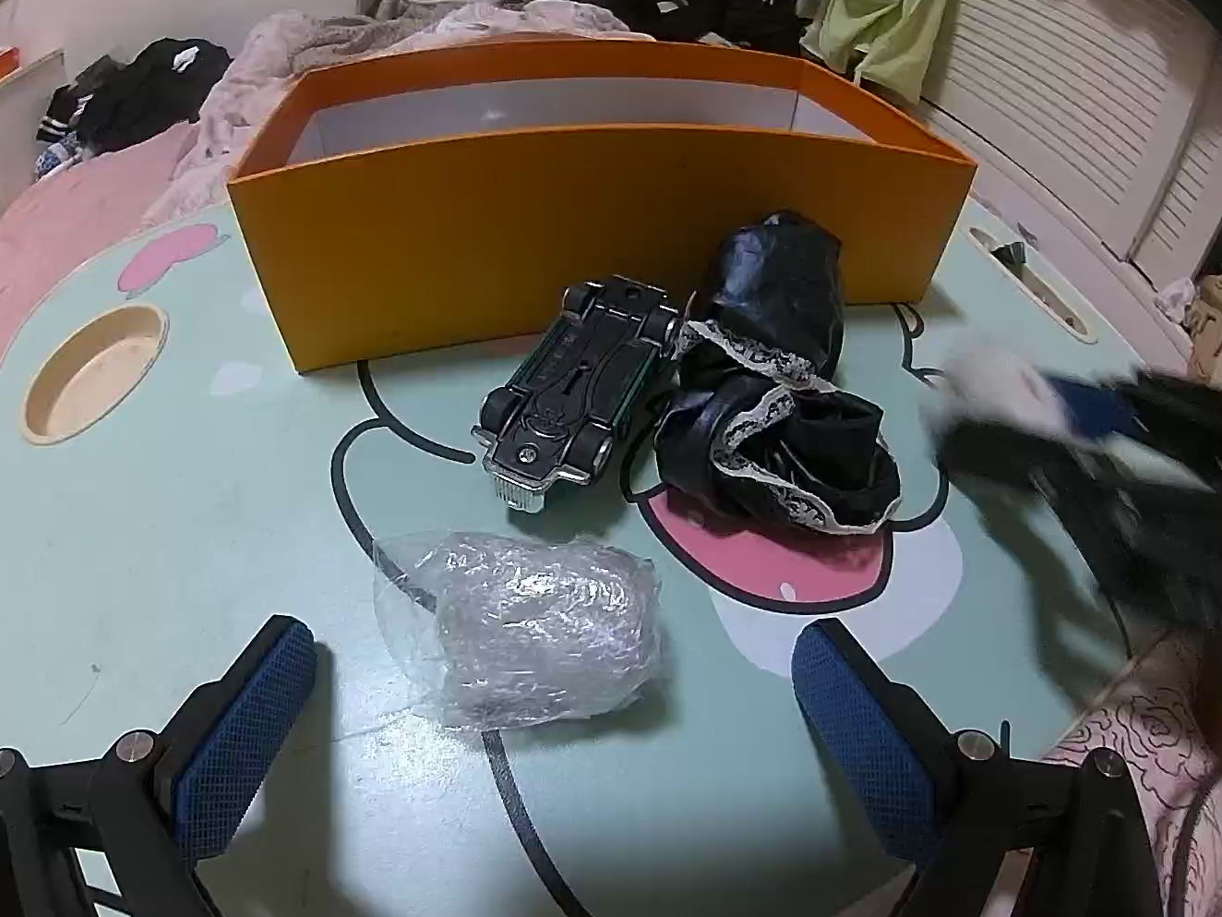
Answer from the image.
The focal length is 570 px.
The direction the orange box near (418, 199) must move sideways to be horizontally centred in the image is right.
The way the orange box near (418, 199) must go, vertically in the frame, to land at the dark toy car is down.
